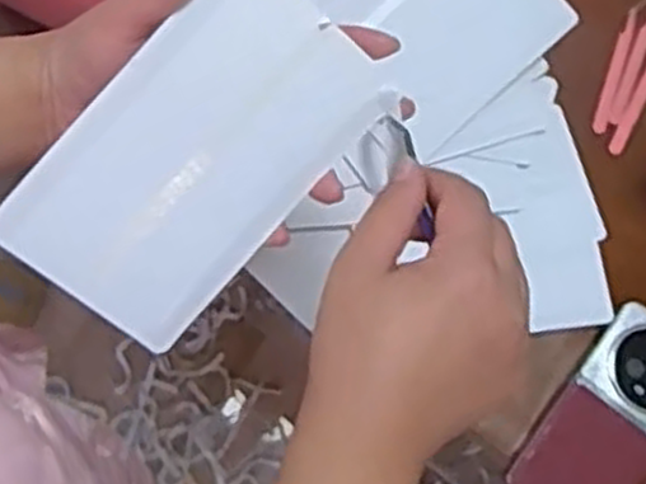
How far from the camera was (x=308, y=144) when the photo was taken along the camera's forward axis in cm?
46.4

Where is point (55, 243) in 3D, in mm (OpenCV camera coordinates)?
(-126, 0, 451)

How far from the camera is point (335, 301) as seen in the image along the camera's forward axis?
42.3cm

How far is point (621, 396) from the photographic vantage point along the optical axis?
719 mm

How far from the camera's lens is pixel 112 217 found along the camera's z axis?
1.498ft

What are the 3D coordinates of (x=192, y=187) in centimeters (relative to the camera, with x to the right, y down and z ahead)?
(-6.3, -2.7, 46.1)

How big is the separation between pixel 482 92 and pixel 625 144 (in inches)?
4.77

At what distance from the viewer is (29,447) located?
0.38 meters

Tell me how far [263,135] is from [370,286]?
9.2 centimetres

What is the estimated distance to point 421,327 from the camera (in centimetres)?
40.7

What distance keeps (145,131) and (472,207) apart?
0.15 m

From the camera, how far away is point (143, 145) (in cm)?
44.5

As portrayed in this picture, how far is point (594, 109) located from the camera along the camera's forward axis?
0.77 meters

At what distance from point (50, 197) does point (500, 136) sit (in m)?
0.40

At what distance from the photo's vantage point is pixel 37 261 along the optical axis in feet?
1.48

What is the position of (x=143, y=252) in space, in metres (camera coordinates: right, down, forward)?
(-0.087, 0.004, 0.467)
